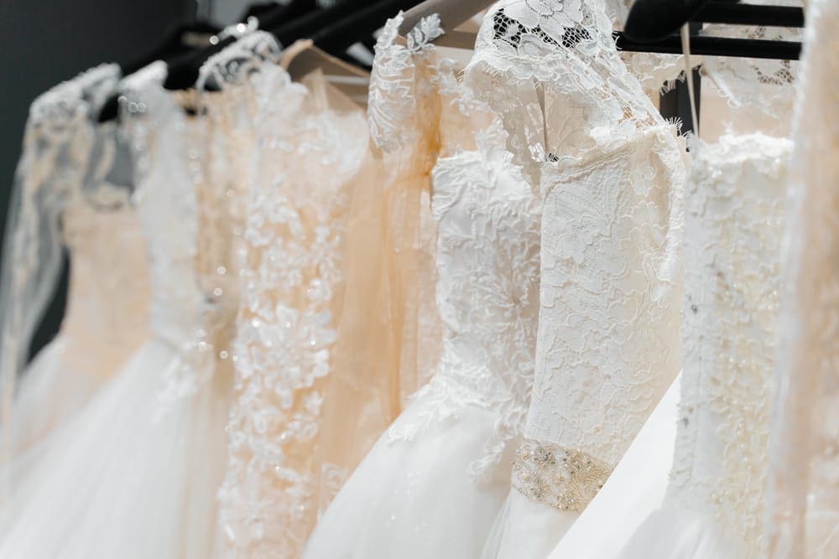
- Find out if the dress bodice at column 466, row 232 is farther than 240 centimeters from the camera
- No
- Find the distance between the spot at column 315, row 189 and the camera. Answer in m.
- 2.05 meters.
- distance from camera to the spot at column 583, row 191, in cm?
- I'd estimate 156 centimeters.
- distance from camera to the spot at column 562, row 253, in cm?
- Somewhere near 158 centimeters.
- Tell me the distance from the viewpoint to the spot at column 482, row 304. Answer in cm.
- 176 centimeters, roughly.
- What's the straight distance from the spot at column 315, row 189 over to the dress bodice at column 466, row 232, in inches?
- I get 14 inches.
